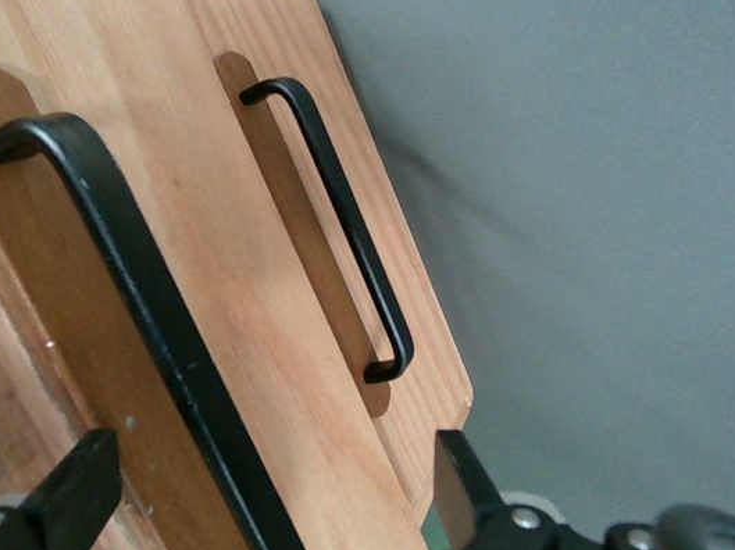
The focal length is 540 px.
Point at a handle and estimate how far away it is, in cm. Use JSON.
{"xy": [78, 152], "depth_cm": 13.0}
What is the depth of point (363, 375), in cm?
28.9
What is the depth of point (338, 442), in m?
0.250
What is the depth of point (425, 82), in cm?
35.2
